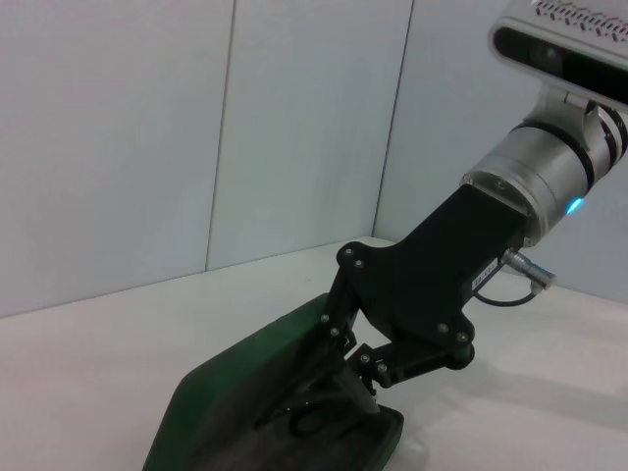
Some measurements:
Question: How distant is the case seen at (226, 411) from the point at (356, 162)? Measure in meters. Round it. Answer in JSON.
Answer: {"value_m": 0.63}

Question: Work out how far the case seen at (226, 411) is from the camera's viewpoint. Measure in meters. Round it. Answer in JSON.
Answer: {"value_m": 0.25}

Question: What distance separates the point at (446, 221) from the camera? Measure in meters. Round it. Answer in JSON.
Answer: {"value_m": 0.32}

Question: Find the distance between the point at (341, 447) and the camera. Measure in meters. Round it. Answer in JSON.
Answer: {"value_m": 0.33}

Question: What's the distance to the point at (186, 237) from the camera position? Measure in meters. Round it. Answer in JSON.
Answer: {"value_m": 0.59}

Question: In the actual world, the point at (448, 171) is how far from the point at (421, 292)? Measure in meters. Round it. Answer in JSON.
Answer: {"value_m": 0.60}

